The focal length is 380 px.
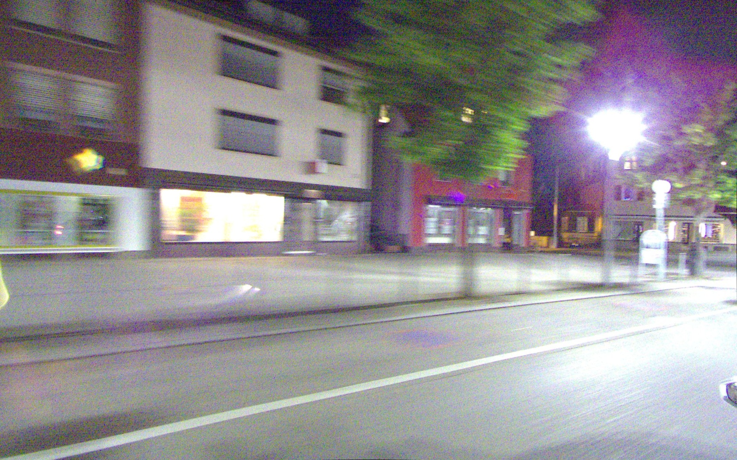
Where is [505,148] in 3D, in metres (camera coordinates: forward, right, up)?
(7.70, 2.73, 1.65)

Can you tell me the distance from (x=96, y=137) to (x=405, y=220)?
14051 millimetres

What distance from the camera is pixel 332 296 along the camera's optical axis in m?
7.84

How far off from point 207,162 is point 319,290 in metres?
8.74

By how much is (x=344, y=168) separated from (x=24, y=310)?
1369cm

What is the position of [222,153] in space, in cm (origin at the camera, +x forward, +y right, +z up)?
(1483, -585, 300)

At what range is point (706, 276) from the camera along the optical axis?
13.1m

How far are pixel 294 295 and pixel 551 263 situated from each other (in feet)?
46.1

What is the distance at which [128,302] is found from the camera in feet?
22.5

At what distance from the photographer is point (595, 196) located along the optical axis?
4008 centimetres

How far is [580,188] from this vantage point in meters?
45.5

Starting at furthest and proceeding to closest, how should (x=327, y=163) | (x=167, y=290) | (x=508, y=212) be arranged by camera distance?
(x=508, y=212), (x=327, y=163), (x=167, y=290)

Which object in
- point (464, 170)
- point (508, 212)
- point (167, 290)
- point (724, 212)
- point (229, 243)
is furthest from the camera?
point (724, 212)

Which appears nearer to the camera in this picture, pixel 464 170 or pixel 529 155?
pixel 464 170

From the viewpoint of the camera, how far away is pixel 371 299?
7589 mm

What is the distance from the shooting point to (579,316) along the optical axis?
677 cm

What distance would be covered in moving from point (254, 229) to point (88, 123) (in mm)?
6549

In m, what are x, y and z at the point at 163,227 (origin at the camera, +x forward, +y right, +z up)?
(13.75, -7.55, 0.20)

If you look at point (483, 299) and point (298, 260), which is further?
point (298, 260)

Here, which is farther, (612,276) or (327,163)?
(327,163)

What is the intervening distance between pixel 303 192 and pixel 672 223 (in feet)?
126

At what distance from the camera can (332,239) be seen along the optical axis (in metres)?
18.2

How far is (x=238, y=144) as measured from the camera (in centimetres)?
1520
